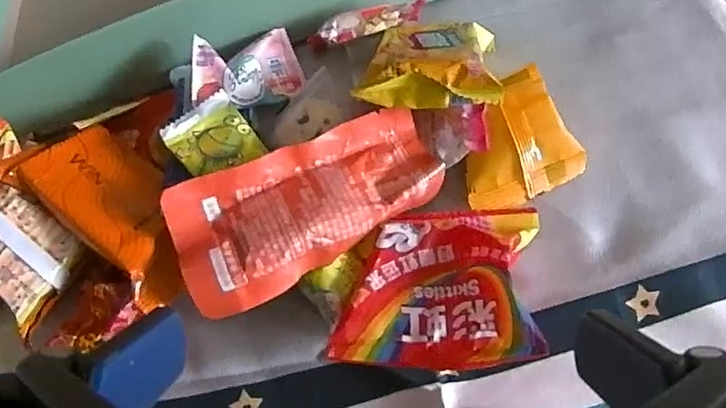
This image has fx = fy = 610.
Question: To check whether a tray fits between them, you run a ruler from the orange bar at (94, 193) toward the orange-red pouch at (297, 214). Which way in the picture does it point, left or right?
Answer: right

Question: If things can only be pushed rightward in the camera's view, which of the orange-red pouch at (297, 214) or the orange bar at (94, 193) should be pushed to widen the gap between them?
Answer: the orange-red pouch

